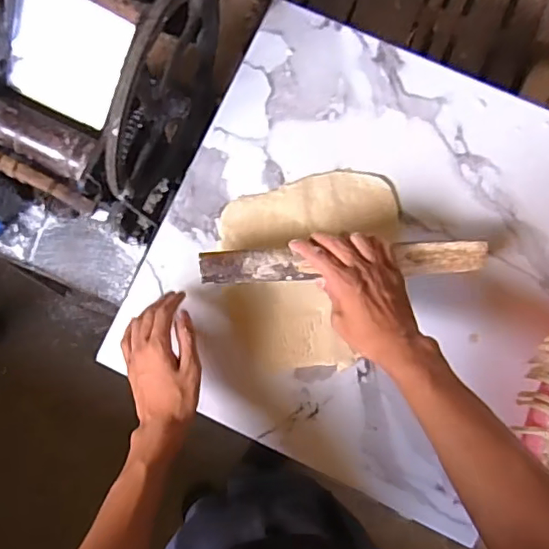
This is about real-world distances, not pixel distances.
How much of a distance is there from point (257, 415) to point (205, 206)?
265 mm

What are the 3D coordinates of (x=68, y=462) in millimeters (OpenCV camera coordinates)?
(-661, 602, 1567)

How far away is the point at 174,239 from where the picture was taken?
681 mm

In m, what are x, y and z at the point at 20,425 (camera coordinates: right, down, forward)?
(-0.774, 0.456, 1.485)

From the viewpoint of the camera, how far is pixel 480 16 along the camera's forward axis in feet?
4.035

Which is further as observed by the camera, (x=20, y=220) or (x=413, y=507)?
(x=20, y=220)

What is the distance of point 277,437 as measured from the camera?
62.7 centimetres

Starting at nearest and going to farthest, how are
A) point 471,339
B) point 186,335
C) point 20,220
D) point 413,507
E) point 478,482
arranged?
point 478,482
point 186,335
point 413,507
point 471,339
point 20,220

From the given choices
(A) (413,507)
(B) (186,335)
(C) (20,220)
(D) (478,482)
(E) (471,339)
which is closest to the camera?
(D) (478,482)

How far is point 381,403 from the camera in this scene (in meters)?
0.643

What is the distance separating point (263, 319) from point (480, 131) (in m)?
0.340

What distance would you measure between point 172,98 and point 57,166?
0.539 feet

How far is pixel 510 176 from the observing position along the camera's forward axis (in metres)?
0.728

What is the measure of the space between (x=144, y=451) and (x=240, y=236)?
11.59 inches

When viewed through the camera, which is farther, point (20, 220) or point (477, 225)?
point (20, 220)

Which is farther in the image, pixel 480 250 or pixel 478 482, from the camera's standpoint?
pixel 480 250

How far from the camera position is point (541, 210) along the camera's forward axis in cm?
71.7

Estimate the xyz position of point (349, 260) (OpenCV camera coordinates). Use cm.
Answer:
(7.0, -0.6, 57.7)

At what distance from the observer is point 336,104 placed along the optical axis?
2.414 ft

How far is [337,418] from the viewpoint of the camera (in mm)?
635

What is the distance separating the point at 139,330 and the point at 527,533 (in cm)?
39.1

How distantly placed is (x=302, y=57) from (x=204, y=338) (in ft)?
1.193

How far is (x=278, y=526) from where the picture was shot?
0.629 m
